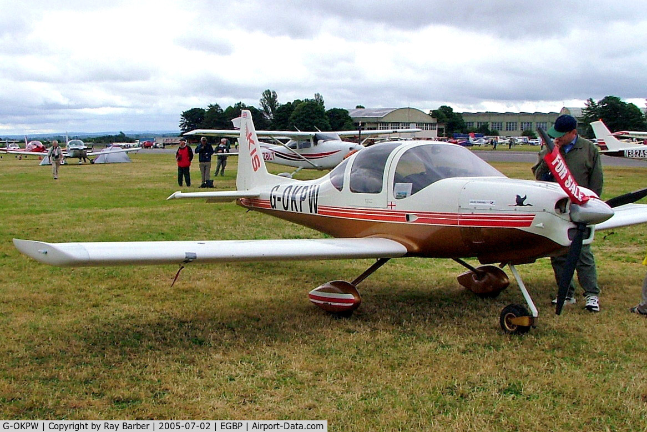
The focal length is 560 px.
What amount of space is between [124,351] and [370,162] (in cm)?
311

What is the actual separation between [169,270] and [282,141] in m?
21.2

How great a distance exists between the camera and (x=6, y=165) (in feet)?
113

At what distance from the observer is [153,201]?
14922 mm

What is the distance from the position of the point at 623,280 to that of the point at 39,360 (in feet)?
21.5

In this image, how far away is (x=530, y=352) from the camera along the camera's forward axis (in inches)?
180

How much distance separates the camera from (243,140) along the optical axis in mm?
9438

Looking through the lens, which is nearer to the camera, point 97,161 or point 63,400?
point 63,400

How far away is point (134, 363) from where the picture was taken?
4.39m

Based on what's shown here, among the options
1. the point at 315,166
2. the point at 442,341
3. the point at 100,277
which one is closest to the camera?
the point at 442,341

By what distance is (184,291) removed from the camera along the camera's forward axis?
6.60 m

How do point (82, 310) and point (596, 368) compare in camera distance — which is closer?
point (596, 368)

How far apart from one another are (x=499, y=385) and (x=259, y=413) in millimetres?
1689

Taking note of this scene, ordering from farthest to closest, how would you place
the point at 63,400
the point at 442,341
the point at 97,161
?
the point at 97,161 > the point at 442,341 > the point at 63,400

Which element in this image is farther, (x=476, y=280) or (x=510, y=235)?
(x=476, y=280)

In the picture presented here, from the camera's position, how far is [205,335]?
5.10 meters

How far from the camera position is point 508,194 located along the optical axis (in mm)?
4926

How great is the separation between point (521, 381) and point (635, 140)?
51.3 metres

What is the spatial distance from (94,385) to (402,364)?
2273 millimetres

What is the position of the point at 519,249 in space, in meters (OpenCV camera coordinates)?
(1.76, 0.30, 5.04)

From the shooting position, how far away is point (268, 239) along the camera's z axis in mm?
9891

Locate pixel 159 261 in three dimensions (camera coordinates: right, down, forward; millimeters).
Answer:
(-1325, 365, 4543)

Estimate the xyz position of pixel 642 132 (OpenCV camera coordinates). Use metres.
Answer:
(15.54, -4.04, 27.36)
